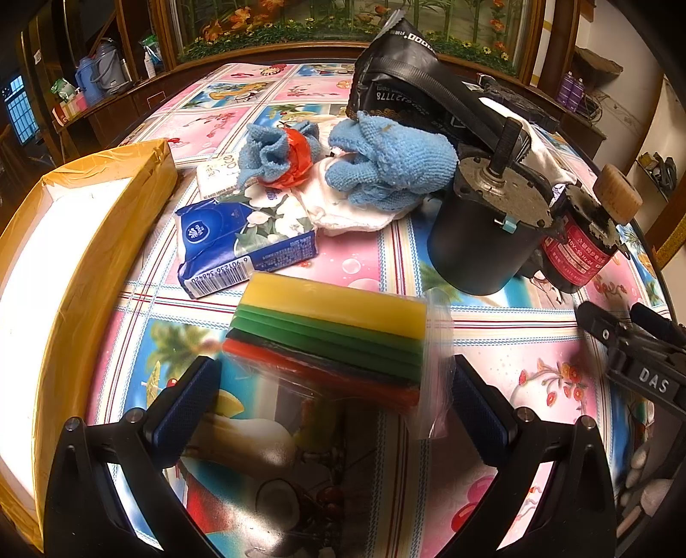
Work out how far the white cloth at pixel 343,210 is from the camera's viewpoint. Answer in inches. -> 5.0
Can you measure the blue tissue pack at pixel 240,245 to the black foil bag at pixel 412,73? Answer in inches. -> 4.5
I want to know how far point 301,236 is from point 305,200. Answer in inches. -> 1.0
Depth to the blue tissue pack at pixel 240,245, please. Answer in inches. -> 4.7
